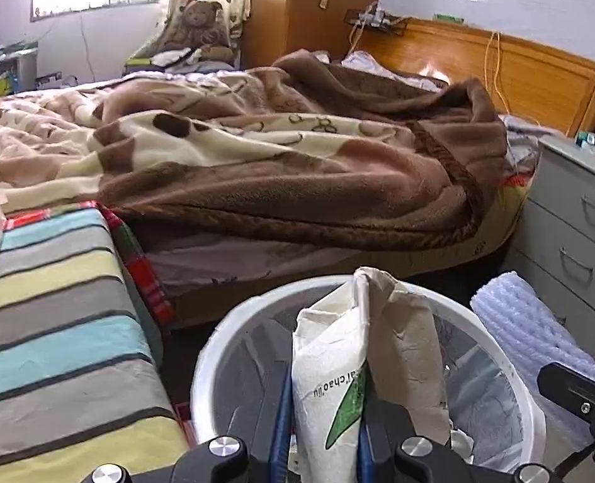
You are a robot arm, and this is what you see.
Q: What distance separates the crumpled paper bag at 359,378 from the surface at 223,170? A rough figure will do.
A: Around 25 inches.
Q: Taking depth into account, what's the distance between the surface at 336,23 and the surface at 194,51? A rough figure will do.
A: Around 35 inches.
